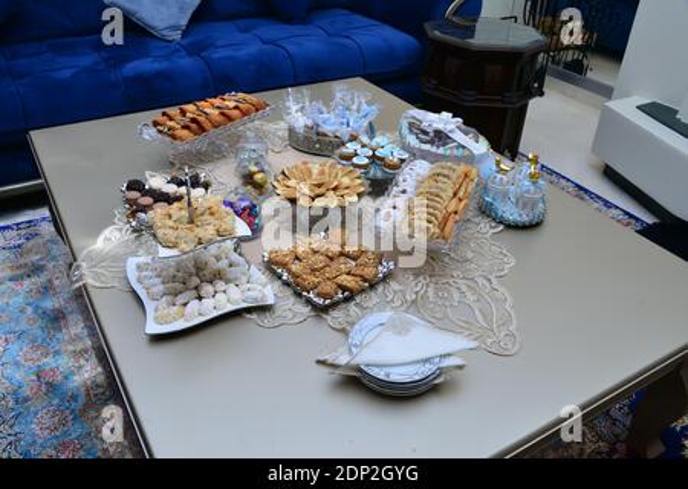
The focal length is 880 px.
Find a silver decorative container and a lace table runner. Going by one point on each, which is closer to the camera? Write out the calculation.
Silver decorative container: at (314, 142), depth ≈ 238.8 cm
Lace table runner: at (408, 291), depth ≈ 191.4 cm
Depths: 191.4 < 238.8
Closer: lace table runner
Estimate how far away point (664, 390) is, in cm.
195.9
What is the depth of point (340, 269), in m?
1.914
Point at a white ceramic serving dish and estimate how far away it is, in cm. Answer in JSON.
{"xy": [239, 234], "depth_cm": 186.1}
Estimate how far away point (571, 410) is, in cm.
167.5
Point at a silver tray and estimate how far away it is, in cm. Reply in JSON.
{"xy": [201, 142], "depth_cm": 230.0}
